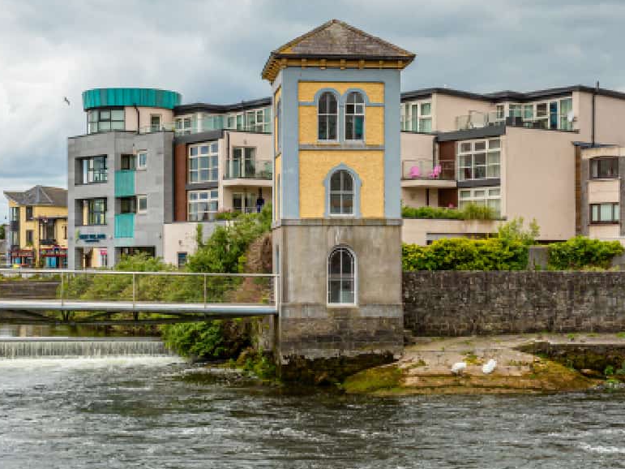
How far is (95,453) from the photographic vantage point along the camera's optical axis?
20.4 metres

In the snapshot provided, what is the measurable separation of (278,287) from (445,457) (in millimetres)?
11121

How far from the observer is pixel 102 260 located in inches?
2546

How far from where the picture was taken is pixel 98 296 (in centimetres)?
3013

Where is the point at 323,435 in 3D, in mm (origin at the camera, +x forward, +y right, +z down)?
(21795, 237, 4477)

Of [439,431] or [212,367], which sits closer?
[439,431]

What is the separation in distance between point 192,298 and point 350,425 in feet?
30.4

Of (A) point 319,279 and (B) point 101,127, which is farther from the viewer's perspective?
(B) point 101,127

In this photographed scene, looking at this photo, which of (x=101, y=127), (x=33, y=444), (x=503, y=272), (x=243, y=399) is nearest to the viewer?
(x=33, y=444)

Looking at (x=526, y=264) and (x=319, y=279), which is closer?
(x=319, y=279)

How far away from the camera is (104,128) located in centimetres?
6528

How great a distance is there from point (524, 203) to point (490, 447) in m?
35.6

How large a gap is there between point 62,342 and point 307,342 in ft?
38.8

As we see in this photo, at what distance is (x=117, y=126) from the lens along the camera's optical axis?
65257mm

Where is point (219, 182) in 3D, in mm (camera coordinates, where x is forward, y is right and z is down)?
(58363, -5551, -3070)

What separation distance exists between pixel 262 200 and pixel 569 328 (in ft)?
92.3

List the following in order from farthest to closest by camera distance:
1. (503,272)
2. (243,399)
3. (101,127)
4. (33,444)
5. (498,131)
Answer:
(101,127)
(498,131)
(503,272)
(243,399)
(33,444)

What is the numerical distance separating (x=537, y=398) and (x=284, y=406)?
6781 mm

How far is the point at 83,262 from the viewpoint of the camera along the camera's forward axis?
6685 centimetres

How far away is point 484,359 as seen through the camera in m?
27.9

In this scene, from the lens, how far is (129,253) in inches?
2492

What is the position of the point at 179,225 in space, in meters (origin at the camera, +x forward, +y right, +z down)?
(59.10, -8.01, -0.56)

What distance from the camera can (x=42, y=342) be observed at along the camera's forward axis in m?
36.4
